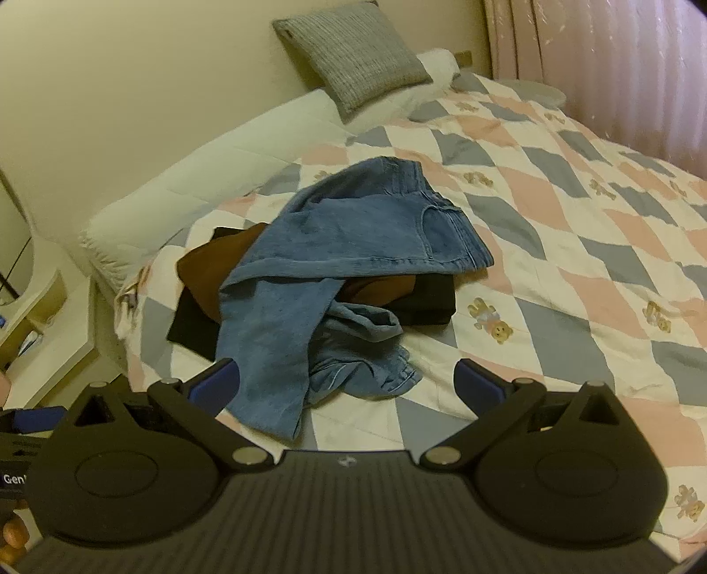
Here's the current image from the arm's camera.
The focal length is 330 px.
Q: Could you check which is nearer to the camera, the surface at column 581, row 353 or the surface at column 113, row 258? Reply in plain English.
A: The surface at column 581, row 353 sits closer.
Q: How far from the surface at column 581, row 353 is the surface at column 473, row 213, in inches? Reply in plain English.
A: Just about 12.9 in.
Q: Is the surface at column 386, row 299 set back farther from the camera than the surface at column 473, row 213?
A: No.
Q: how far away is the surface at column 207, row 428 from the camera in this shot
In inches, please. Reply in plain English.
A: I'd estimate 2.6 in.
Q: Need depth of the surface at column 524, row 153 from the camera. In inches, please. Reply in plain English.
A: Estimated at 26.2 in.
Q: What's the camera's distance to the surface at column 463, row 315, in inches? Reply in plain English.
A: Depth: 18.1 in.
Q: What distance separates the surface at column 524, row 153 from the surface at column 113, row 258, in inches? Reply in plain English.
A: Close to 41.2 in.
